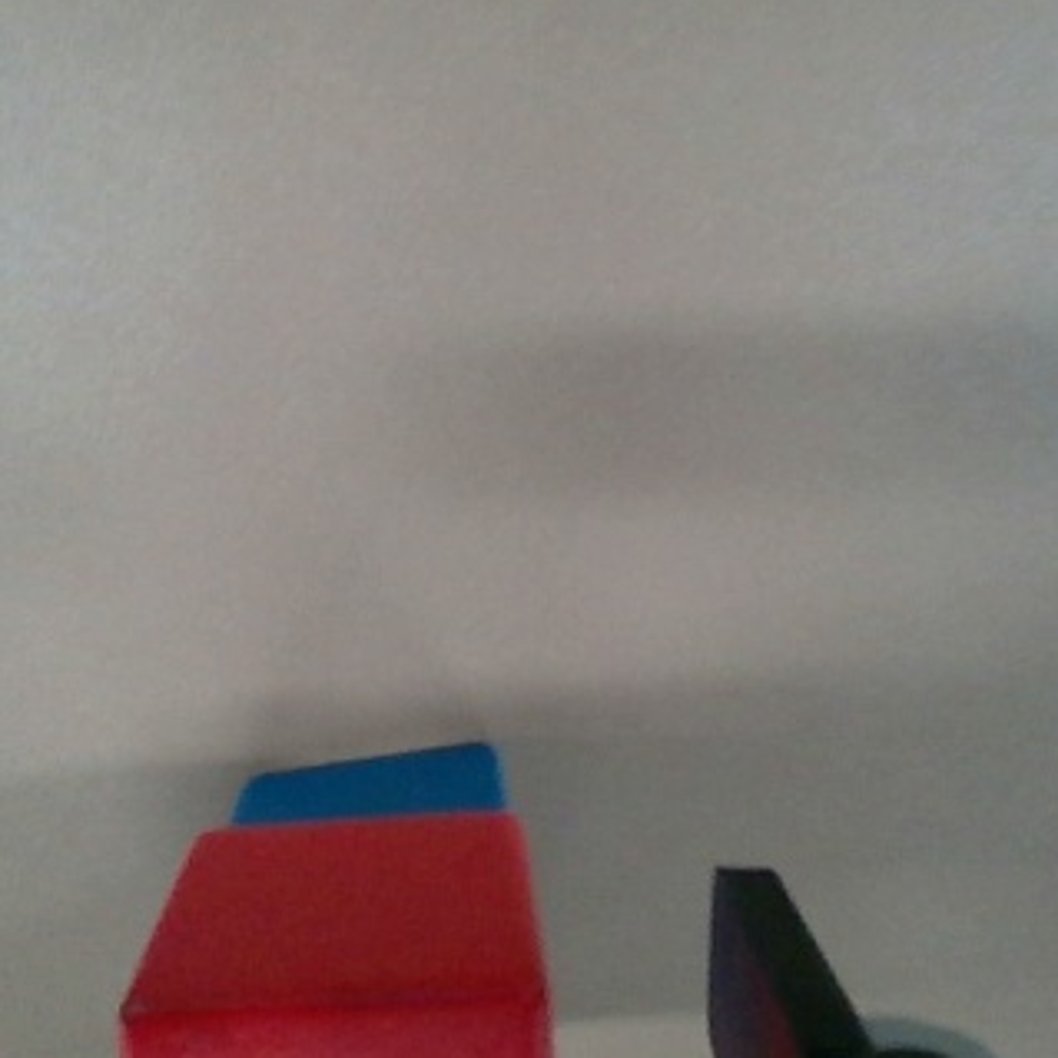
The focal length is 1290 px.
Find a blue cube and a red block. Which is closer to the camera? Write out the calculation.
Blue cube: pixel (376, 787), depth ≈ 23.1 cm
Red block: pixel (343, 1029), depth ≈ 16.1 cm
Compare the depths: 16.1 < 23.1
Closer to the camera: red block
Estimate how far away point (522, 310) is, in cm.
23.5
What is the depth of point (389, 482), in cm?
23.8
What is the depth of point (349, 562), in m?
0.240
